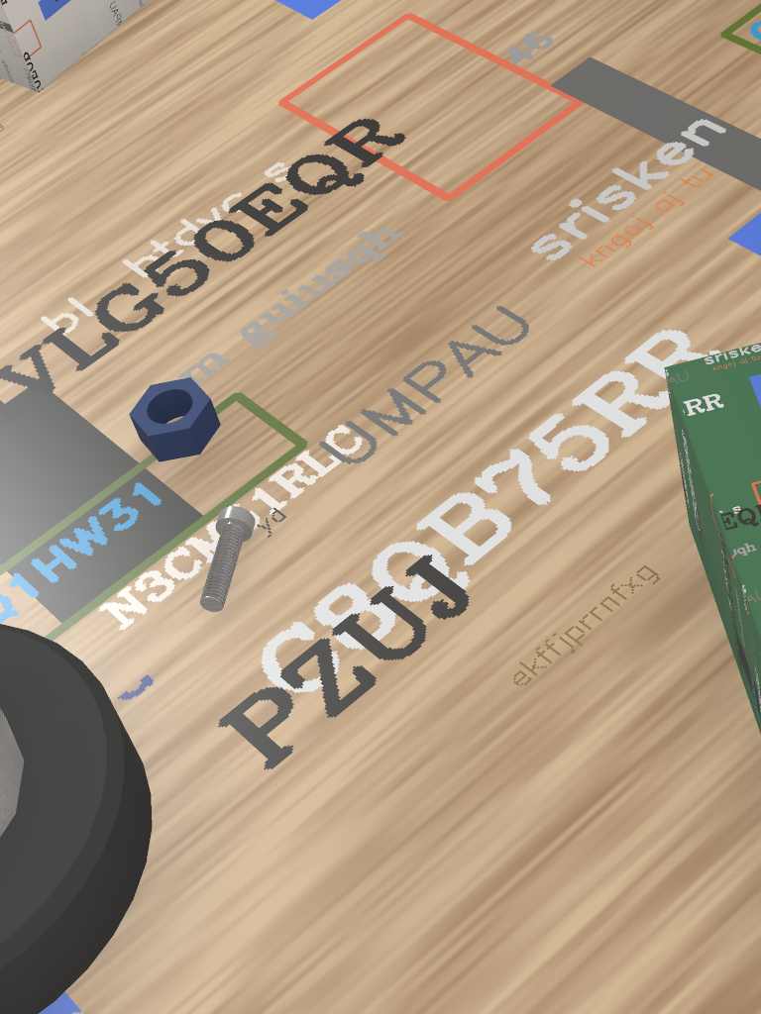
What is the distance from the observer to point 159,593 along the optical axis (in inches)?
26.47

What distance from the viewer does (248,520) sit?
67.3 centimetres

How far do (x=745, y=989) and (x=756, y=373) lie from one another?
6.75 inches

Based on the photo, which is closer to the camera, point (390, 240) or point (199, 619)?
point (199, 619)

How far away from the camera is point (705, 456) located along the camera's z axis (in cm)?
56.4

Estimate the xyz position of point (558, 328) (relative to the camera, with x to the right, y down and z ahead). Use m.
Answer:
(0.063, -0.063, 0.716)

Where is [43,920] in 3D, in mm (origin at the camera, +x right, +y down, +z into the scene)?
(-92, 113, 555)

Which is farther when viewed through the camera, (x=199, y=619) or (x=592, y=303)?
(x=592, y=303)

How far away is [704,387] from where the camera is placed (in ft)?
1.907

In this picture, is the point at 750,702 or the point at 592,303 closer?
the point at 750,702

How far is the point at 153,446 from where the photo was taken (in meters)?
0.708

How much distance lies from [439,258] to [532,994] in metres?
0.306

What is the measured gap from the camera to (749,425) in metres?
0.568

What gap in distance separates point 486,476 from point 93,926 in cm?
20.1

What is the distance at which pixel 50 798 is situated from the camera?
0.580 meters

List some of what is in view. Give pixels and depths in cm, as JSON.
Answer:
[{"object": "nut", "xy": [168, 408], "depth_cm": 72.4}]

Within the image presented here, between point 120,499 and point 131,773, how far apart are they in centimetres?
13.9

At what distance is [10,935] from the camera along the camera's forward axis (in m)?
0.552
